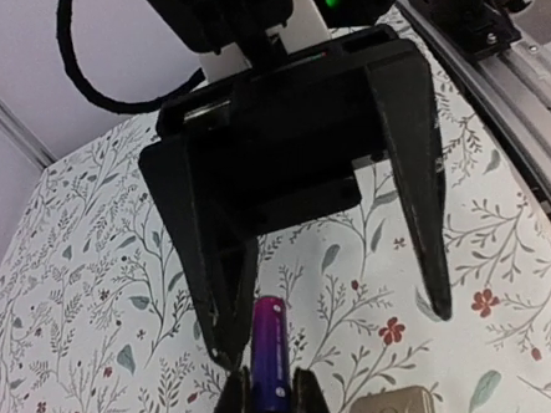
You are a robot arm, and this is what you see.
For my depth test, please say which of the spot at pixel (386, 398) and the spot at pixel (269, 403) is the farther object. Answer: the spot at pixel (386, 398)
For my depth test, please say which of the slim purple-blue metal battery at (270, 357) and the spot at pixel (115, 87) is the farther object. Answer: the spot at pixel (115, 87)
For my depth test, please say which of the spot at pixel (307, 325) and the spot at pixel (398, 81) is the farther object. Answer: the spot at pixel (307, 325)
